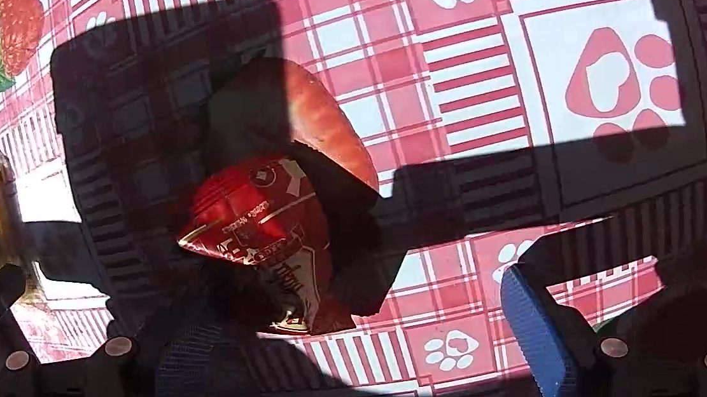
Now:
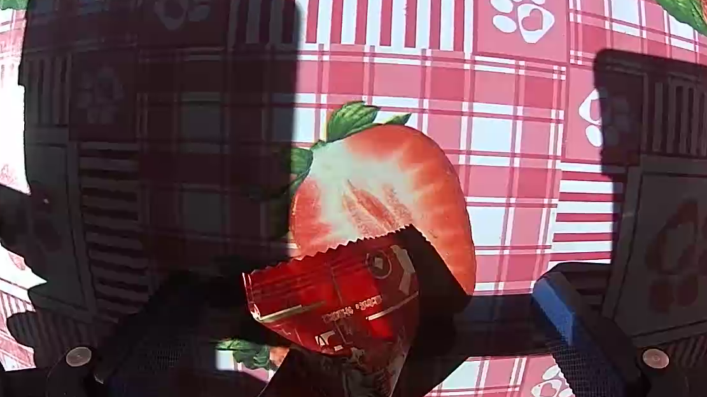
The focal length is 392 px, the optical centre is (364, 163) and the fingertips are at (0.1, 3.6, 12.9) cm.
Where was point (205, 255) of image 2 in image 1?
[166, 215]
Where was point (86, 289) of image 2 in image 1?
[104, 279]
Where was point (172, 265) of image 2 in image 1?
[149, 232]
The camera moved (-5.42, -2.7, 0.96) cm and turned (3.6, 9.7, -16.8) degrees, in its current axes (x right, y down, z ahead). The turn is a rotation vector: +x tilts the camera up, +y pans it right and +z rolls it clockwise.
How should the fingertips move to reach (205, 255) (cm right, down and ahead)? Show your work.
In image 1: (166, 215)
Lens distortion: too large to triangulate
Depth: about 11.2 cm
Right of the camera: about -4.9 cm
Down from the camera: about 2.9 cm
Offset = (right, down, depth) - fingertips = (-4.9, 2.9, 11.2) - (0.1, 3.6, 12.9) = (-5.0, -0.7, -1.7) cm
Between the fingers? no
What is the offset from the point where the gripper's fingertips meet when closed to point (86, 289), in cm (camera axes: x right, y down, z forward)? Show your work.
In image 1: (104, 279)
Lens distortion: too large to triangulate
Depth: about 11.5 cm
Right of the camera: about -10.6 cm
Down from the camera: about 4.8 cm
Offset = (right, down, depth) - fingertips = (-10.6, 4.8, 11.5) - (0.1, 3.6, 12.9) = (-10.7, 1.2, -1.4) cm
Between the fingers? no
